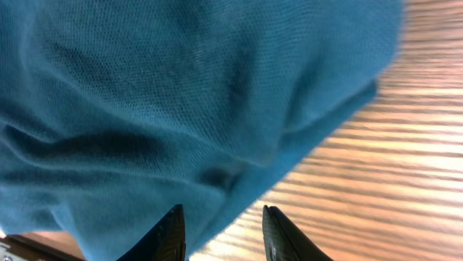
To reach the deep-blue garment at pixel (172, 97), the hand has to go left.
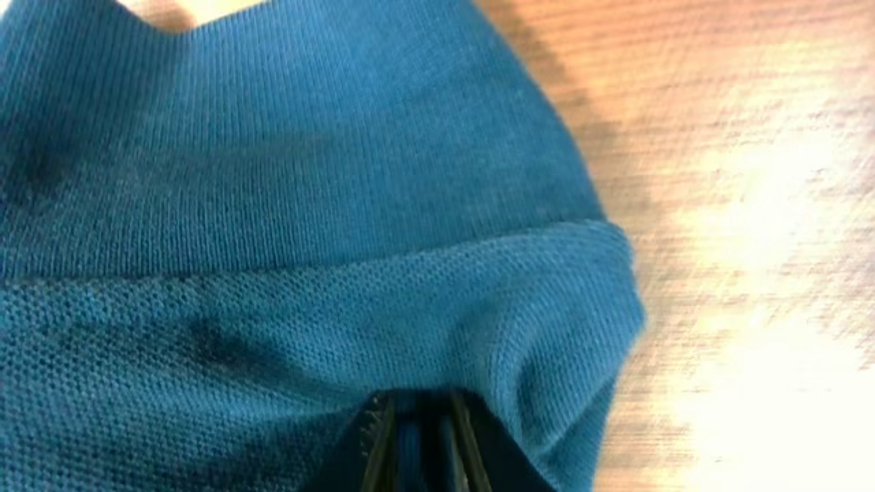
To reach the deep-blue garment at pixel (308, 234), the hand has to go left.
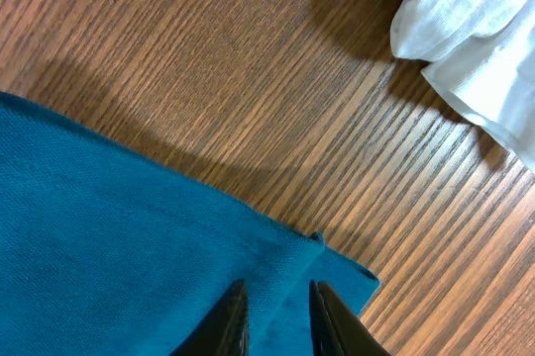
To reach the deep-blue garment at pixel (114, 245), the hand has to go left.
